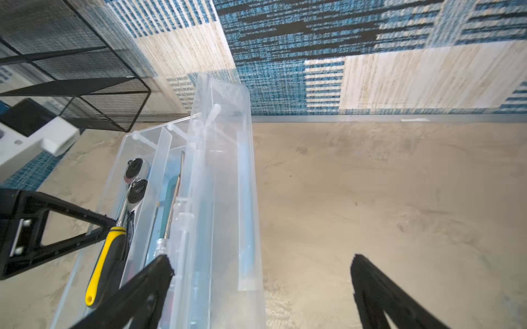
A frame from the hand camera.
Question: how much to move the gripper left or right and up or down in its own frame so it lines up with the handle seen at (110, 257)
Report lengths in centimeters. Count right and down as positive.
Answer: (-14.0, 6.6)

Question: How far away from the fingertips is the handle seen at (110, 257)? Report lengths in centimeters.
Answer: 16.5

